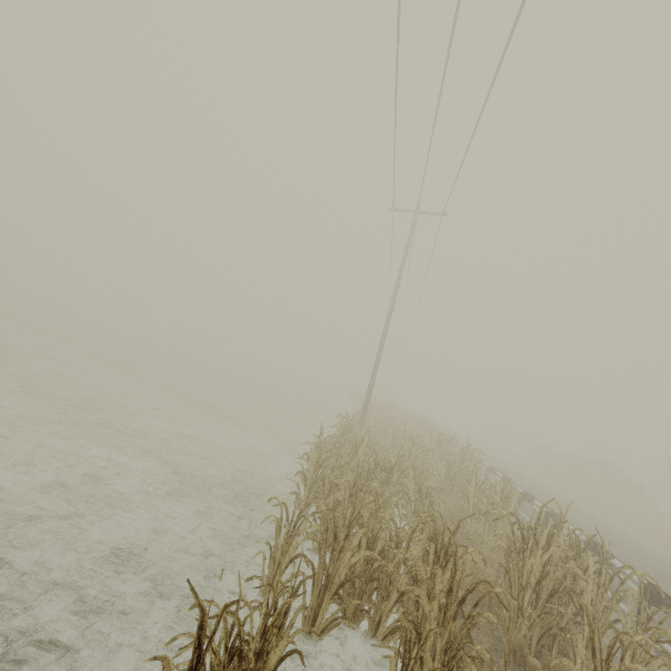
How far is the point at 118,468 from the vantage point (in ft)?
22.1

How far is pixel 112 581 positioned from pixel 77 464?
128 inches

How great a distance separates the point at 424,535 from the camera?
4806 millimetres

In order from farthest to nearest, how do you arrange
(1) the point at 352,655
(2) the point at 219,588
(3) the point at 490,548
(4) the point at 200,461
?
(4) the point at 200,461
(3) the point at 490,548
(2) the point at 219,588
(1) the point at 352,655

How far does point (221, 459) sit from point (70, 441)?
3.35 m

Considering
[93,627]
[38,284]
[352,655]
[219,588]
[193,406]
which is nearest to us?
[93,627]

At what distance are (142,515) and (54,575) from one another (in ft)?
5.44

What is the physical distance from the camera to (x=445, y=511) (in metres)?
9.45

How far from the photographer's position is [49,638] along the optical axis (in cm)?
318

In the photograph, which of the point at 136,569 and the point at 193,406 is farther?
the point at 193,406

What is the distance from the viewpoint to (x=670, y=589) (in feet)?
29.7

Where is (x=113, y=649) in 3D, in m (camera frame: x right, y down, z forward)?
(-2.17, 3.07, 3.28)

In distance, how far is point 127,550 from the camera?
4.64 meters

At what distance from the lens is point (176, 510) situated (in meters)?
5.99

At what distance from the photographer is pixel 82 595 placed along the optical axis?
3.74m

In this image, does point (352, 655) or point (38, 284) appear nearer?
point (352, 655)

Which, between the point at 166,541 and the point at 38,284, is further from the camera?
the point at 38,284

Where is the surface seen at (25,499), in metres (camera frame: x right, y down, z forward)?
(-4.57, 2.43, 4.97)

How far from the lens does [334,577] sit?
3.92 m

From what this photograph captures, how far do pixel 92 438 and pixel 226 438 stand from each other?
3971 mm

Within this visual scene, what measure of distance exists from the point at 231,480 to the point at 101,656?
4799 millimetres
